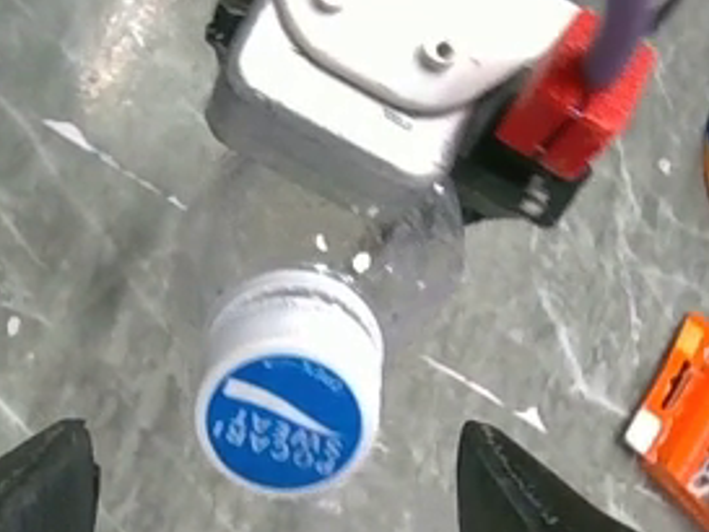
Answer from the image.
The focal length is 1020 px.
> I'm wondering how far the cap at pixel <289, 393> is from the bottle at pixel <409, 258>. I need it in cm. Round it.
From the bottle at pixel <409, 258> to the cap at pixel <289, 393> it is 5 centimeters.
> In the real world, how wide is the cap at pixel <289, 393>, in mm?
Width-wise, the cap at pixel <289, 393> comes in at 28 millimeters.
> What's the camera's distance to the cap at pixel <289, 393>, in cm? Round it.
The estimated depth of the cap at pixel <289, 393> from the camera is 16 centimeters.
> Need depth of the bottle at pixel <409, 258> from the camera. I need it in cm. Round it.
The bottle at pixel <409, 258> has a depth from the camera of 19 centimeters.
